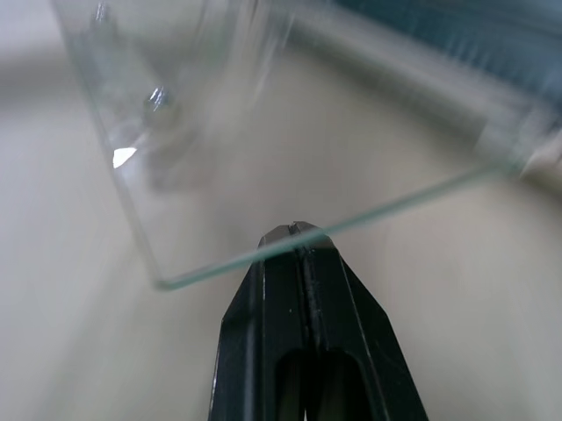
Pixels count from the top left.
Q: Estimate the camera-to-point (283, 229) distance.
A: I'd estimate 8.3 centimetres.
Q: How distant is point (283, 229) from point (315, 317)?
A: I get 2.7 centimetres.
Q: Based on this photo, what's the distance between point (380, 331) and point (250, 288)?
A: They're about 2.5 centimetres apart.
